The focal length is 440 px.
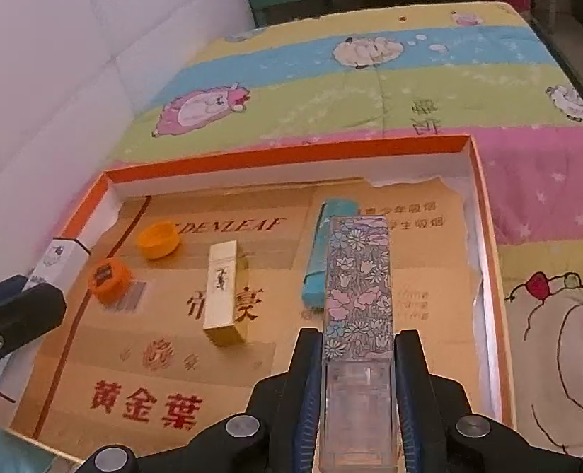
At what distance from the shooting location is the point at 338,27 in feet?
1.881

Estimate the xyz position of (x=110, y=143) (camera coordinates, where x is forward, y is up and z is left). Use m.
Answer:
(0.487, 0.108, 0.221)

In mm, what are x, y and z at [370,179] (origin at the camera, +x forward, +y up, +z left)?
(299, 40, -54)

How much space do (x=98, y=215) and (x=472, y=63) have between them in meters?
0.394

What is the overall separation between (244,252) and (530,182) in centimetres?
19.8

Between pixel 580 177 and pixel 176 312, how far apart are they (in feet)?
0.928

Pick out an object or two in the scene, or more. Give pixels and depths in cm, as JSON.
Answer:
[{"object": "floral case", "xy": [360, 310], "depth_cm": 12.0}, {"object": "small gold box", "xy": [226, 293], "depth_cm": 23.4}, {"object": "cartoon sheep cloth", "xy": [370, 76], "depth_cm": 42.8}]

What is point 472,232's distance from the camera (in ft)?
0.786

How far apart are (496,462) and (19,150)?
439 millimetres

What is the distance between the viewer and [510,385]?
0.481ft

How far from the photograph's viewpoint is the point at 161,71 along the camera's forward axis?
1.920 ft

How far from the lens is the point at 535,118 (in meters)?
0.313

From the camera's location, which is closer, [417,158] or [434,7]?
[417,158]

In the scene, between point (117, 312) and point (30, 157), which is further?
point (30, 157)

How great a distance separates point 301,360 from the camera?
0.104 m

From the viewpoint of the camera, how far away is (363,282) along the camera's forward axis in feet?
0.412

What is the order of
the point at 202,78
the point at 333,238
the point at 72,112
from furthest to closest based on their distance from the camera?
the point at 202,78 → the point at 72,112 → the point at 333,238

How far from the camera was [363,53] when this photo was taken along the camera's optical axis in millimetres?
481
